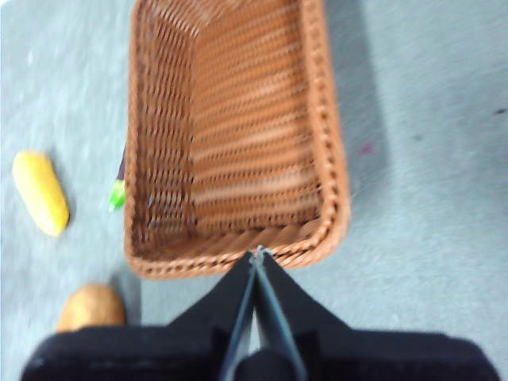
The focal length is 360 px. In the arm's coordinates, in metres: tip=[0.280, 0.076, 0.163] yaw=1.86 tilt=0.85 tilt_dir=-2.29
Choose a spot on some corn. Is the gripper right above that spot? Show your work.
Corn: at (40, 193)
Going straight down, the gripper lands at: (366, 282)
Gap right in the picture ≈ -0.371 m
Gap up in the picture ≈ 0.110 m
Picture right, in the arm's axes = (cos(yaw), sin(yaw)) = (cos(1.86), sin(1.86)) = (-0.285, 0.958)
Picture up, in the arm's axes = (-sin(yaw), cos(yaw)) = (-0.958, -0.285)
Move = gap right × picture right + gap up × picture up = -0.371 × (-0.285, 0.958) + 0.110 × (-0.958, -0.285) = (0.000, -0.387) m
Target = tip + move = (0.280, 0.076) + (0.000, -0.387) = (0.280, -0.311) m
Distance to move = √(0.000² + (-0.387)²) = 0.387 m
Lined up (within 0.02 m)? 0.387 ≥ 0.02, so no
